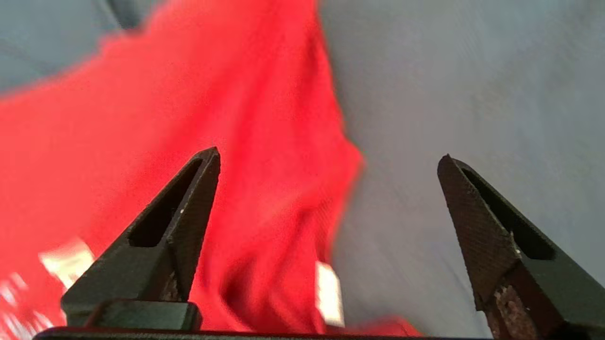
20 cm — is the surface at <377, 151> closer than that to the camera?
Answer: No.
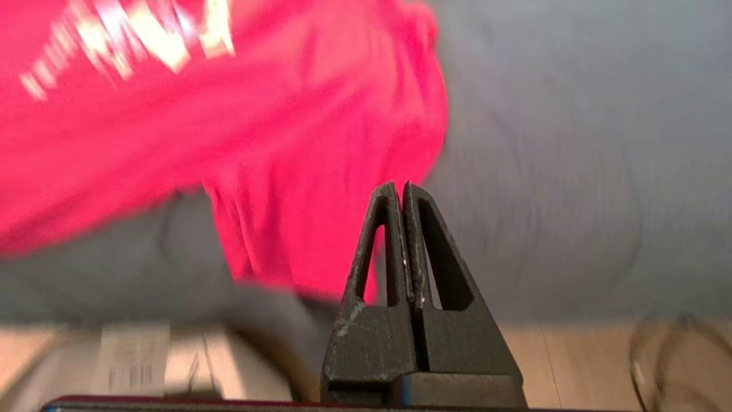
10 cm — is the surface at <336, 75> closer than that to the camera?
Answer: No.
